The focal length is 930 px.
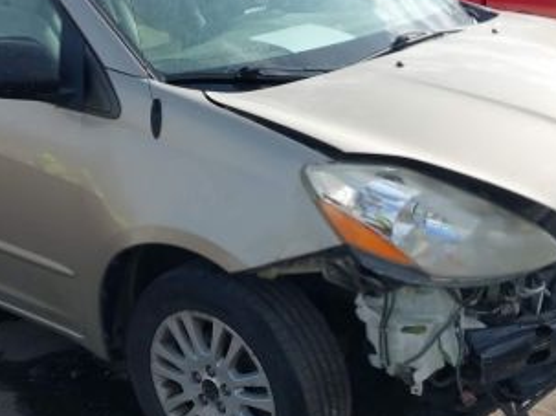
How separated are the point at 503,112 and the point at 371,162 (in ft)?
1.81

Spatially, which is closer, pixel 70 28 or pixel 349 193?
pixel 349 193

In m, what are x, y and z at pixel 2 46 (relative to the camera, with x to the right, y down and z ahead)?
(-0.83, -0.49, 2.75)

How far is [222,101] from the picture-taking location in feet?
8.83

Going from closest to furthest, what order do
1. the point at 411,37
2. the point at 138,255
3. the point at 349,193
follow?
the point at 349,193, the point at 138,255, the point at 411,37

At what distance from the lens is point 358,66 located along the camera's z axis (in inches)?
122

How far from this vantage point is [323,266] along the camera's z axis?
247 cm

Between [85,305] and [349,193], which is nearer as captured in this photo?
[349,193]

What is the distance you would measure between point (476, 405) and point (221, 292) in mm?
774

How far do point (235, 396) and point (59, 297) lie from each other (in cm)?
79

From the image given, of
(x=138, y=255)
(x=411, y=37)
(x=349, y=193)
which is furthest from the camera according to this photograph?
(x=411, y=37)

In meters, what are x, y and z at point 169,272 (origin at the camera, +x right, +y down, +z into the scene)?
(-0.33, 0.20, 2.82)

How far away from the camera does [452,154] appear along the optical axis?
8.36ft

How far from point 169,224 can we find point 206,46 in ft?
2.22

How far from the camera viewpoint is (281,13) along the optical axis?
3.35 metres

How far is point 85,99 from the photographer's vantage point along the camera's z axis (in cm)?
289

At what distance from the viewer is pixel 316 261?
2.48m

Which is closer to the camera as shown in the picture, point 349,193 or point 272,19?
point 349,193

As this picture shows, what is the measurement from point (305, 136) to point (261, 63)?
0.56 meters

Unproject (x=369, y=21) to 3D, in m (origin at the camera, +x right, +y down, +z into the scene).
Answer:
(0.33, -0.69, 3.49)

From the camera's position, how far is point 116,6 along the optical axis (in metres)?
2.98

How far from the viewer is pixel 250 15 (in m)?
3.26

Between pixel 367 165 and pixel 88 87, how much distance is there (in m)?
0.96
